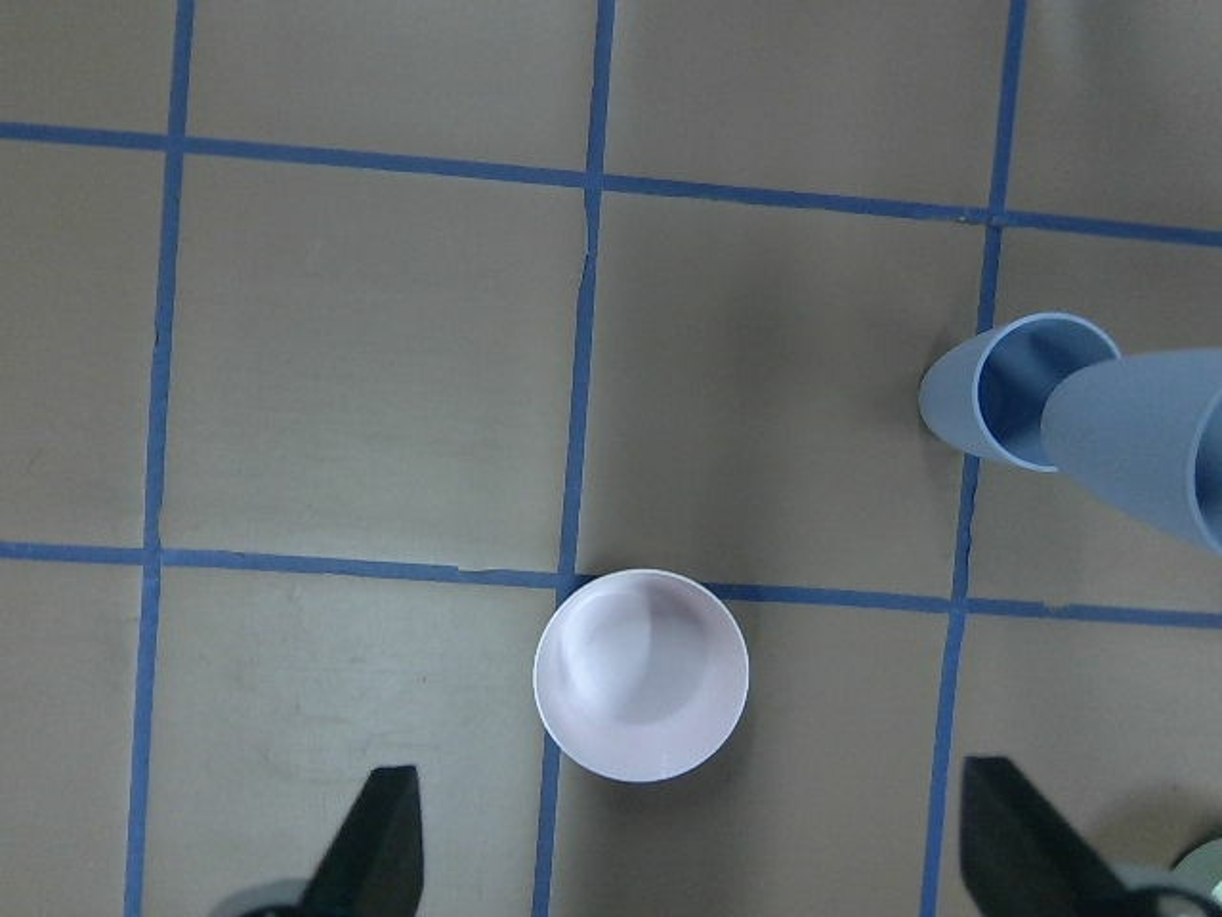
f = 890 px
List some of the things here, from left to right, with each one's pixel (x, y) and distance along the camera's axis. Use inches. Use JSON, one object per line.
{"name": "white plate", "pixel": [640, 675], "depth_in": 21.0}
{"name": "blue plastic cup", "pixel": [988, 396], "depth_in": 21.0}
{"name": "blue plastic cup", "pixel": [1142, 434], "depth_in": 14.7}

